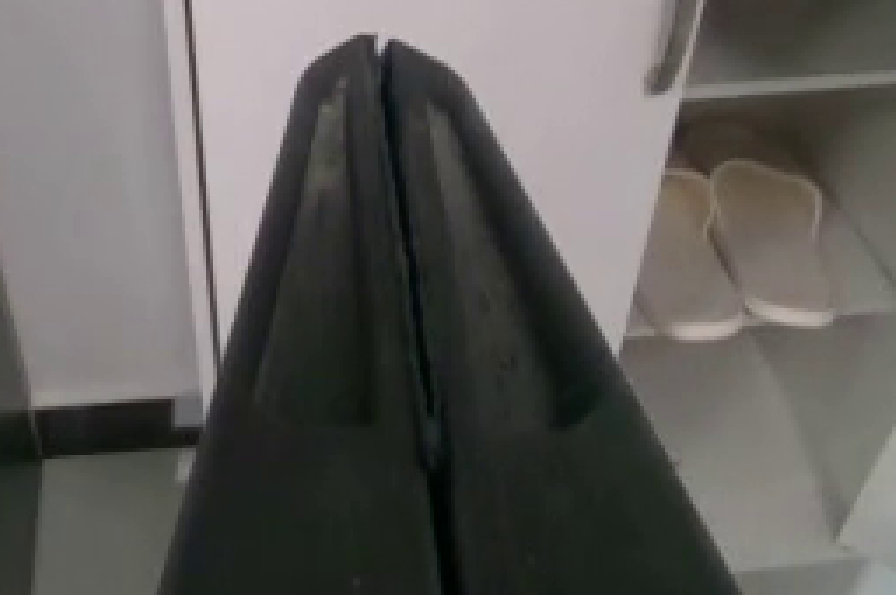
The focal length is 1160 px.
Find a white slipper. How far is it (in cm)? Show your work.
Location: (768, 201)
Edges: (716, 238), (820, 209)
Apparent size = √((820 − 716)² + (238 − 209)²) = 108 px
Real size ≈ 7.2 cm
Distance = focal length × real size / apparent size = 1160 × 7.2 / 108 = 77.3 cm
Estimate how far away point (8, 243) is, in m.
0.84
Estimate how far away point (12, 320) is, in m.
0.88
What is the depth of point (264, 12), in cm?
44.7
